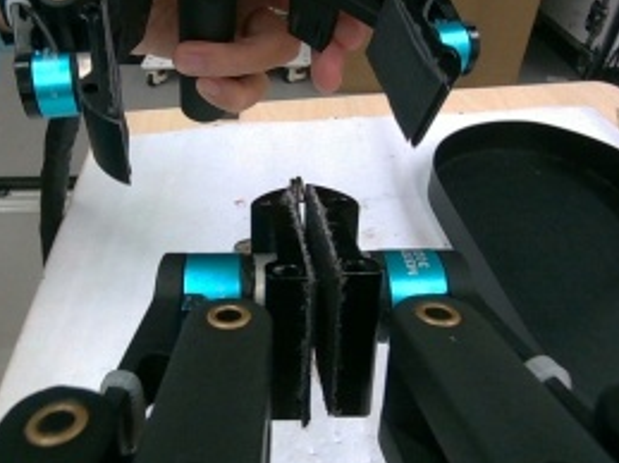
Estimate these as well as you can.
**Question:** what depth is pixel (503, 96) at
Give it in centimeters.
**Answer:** The depth is 58.9 cm.

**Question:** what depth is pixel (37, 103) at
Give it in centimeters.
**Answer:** The depth is 13.2 cm.

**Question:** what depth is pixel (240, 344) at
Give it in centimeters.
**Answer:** The depth is 6.4 cm.

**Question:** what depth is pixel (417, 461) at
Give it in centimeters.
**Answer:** The depth is 7.2 cm.

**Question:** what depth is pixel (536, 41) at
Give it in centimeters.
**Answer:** The depth is 239.7 cm.

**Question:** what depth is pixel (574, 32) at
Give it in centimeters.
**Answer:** The depth is 213.0 cm.

